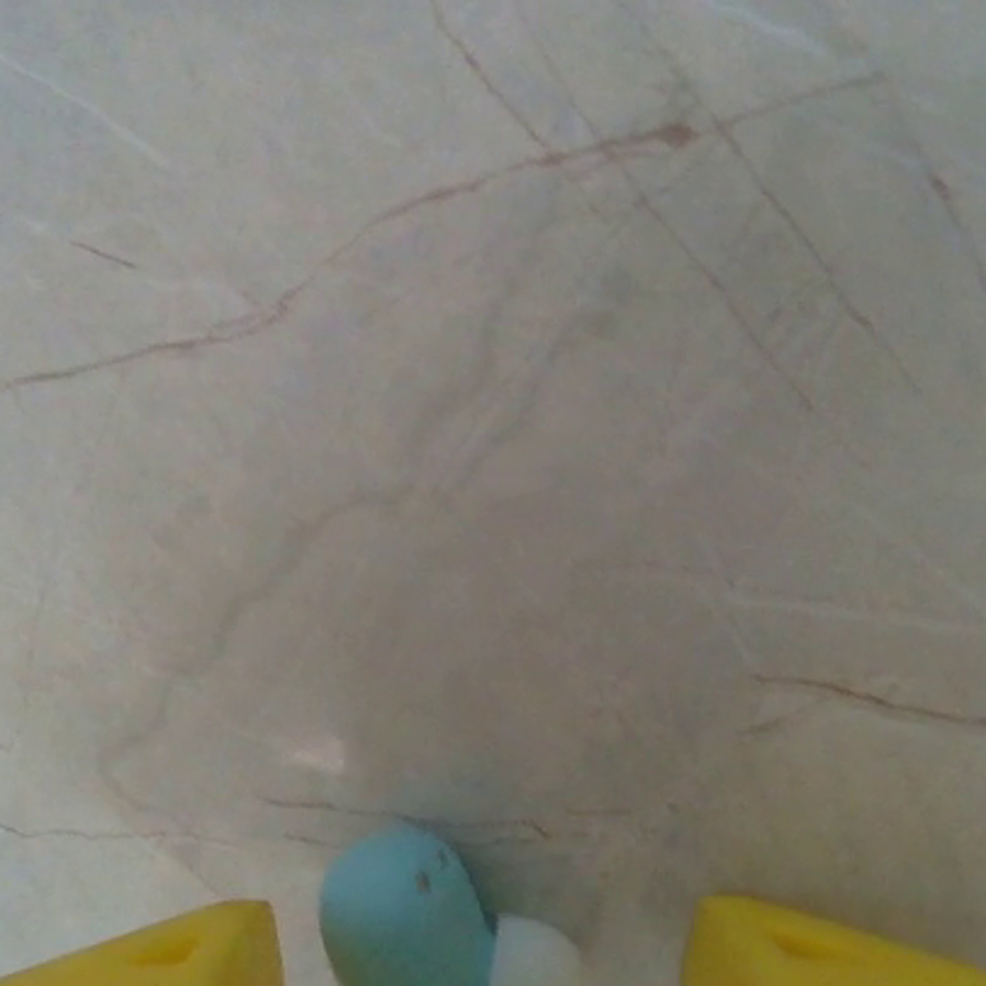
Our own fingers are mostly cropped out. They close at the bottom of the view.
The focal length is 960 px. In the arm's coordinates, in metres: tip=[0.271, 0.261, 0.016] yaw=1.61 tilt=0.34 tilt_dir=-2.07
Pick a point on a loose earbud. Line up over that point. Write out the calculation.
Loose earbud: pixel (536, 970)
Where the gripper would land: (483, 948)
Gap right in the image ~ 0.005 m
Gap up in the image ~ -0.003 m
Image right, in the arm's axes = (cos(yaw), sin(yaw)) = (cos(1.61), sin(1.61)) = (-0.039, 0.999)
Image up, in the arm's axes = (-sin(yaw), cos(yaw)) = (-0.999, -0.039)
Move = gap right * image right + gap up * image up = 0.005 * (-0.039, 0.999) + (-0.003) * (-0.999, -0.039) = (0.003, 0.005) m
Target = tip + move = (0.271, 0.261) + (0.003, 0.005) = (0.274, 0.266) m
Distance to move = sqrt(0.003**2 + 0.005**2) = 0.006 m
Lined up before the move (within 0.02 m)? 0.006 < 0.02, so yes
